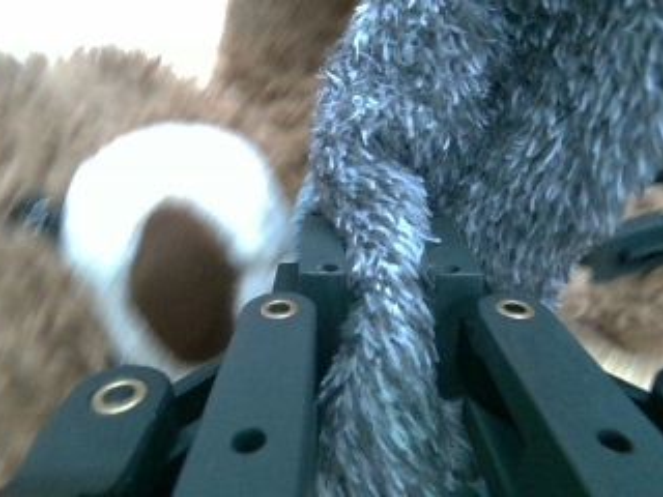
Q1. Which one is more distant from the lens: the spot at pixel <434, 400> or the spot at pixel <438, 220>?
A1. the spot at pixel <438, 220>

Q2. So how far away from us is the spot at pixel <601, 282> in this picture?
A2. about 19.7 centimetres

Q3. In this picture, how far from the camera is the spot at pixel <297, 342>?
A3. about 6.9 centimetres

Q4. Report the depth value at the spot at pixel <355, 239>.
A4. about 8.8 centimetres

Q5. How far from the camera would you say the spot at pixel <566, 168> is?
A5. about 8.9 centimetres

